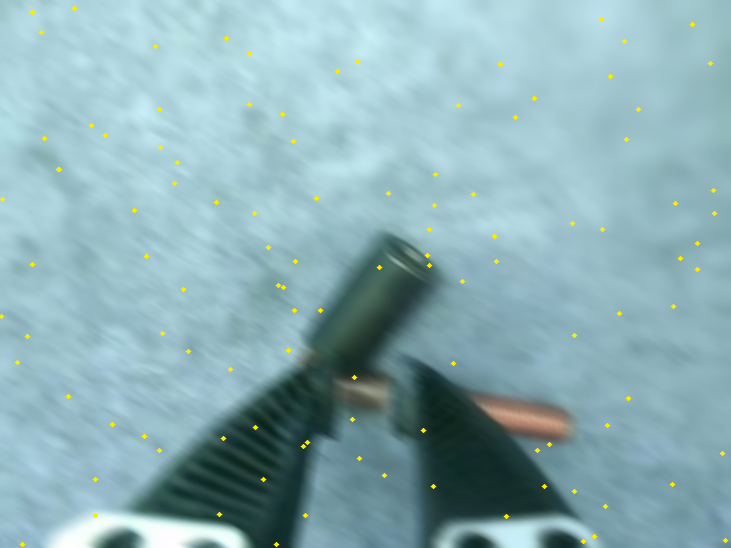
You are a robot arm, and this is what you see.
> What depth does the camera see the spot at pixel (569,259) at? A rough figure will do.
Around 5 in.
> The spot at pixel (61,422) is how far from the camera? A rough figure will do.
About 6 in.
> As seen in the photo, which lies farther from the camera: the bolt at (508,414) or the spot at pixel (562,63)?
The bolt at (508,414), I'd say.
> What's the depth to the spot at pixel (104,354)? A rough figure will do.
6 in from the camera.
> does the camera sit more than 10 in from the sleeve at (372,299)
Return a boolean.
False
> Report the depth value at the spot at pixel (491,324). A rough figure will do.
About 5 in.
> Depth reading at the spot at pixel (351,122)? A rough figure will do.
Roughly 5 in from the viewpoint.
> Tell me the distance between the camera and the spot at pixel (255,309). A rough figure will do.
Looks like 6 in.
